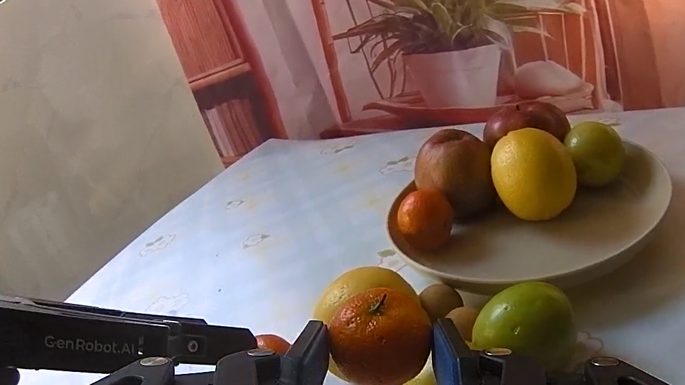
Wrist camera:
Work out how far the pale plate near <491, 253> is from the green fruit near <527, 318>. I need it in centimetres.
around 11.3 cm

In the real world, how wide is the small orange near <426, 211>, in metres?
around 0.037 m

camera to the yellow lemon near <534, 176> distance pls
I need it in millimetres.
around 288 mm

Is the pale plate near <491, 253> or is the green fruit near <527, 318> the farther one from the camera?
the pale plate

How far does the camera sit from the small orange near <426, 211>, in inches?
around 12.3 in

